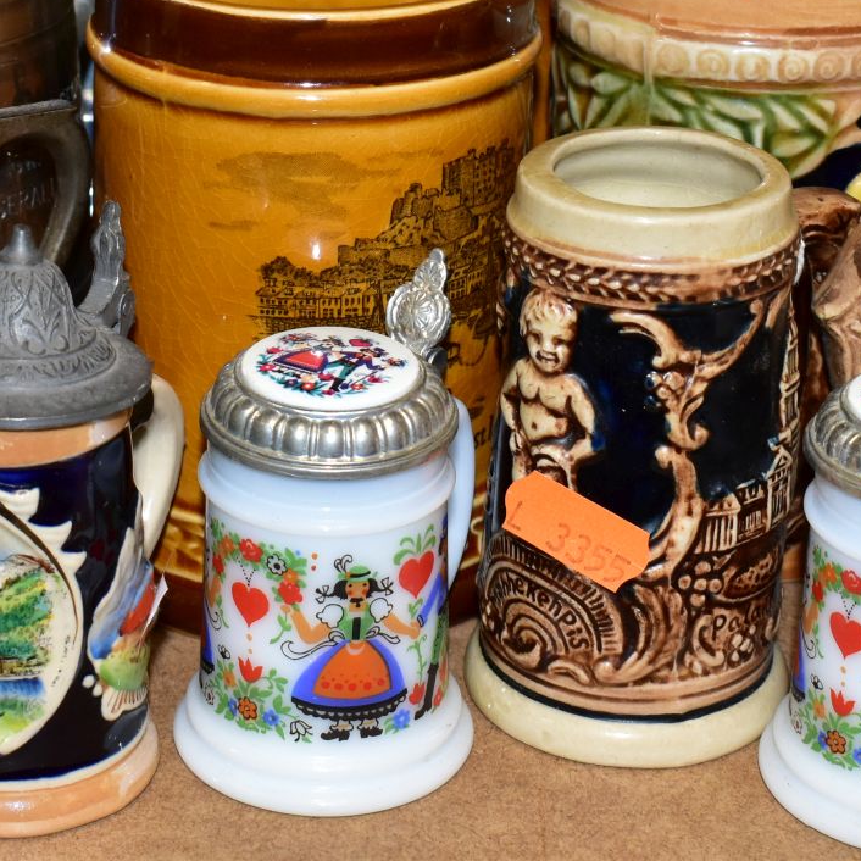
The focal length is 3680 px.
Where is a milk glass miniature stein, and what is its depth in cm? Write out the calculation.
Position in the image: (334, 567)
Edge pixels: (307, 814), (434, 251)
Apparent size = √((434 - 307)² + (814 - 251)²) = 577 px
Actual size ≈ 10.4 cm
Depth = focal length · actual size / apparent size = 3680 · 10.4 / 577 = 66.3 cm
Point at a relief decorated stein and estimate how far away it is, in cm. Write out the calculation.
Position in the image: (650, 438)
Edge pixels: (620, 762), (676, 131)
Apparent size = √((676 - 620)² + (762 - 131)²) = 633 px
Actual size ≈ 11.6 cm
Depth = focal length · actual size / apparent size = 3680 · 11.6 / 633 = 67.4 cm
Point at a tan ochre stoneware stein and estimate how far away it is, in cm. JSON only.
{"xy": [307, 131], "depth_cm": 68.2}
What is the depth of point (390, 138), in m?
0.685
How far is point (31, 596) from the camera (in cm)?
65.1
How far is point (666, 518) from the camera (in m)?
0.673
